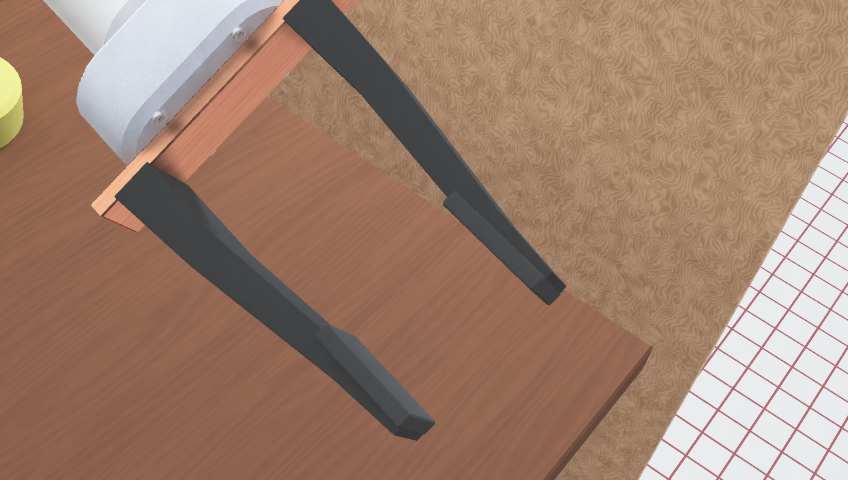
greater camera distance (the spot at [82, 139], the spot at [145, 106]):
spot at [82, 139]
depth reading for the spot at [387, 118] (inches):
14
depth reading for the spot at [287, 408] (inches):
30
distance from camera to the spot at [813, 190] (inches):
84
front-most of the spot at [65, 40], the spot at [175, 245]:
spot at [175, 245]
